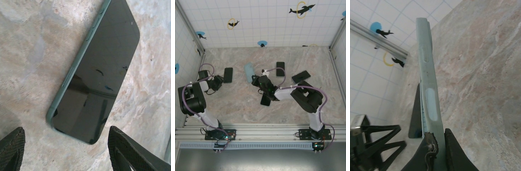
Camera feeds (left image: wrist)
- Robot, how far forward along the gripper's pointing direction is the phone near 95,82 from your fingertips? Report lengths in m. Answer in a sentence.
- Looking down the gripper's axis, the fingertips are behind the phone near 95,82 by 0.046 meters.
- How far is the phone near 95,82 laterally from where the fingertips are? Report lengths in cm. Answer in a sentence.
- The side-to-side move that centers the gripper on the phone near 95,82 is 2.7 centimeters to the right.
